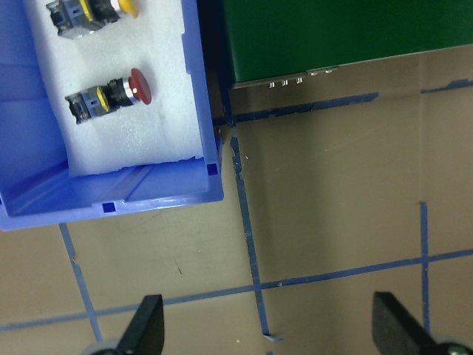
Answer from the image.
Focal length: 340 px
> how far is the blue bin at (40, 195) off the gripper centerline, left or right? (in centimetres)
21.4 centimetres to the left
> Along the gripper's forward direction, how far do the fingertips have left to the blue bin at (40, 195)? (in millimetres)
187 millimetres
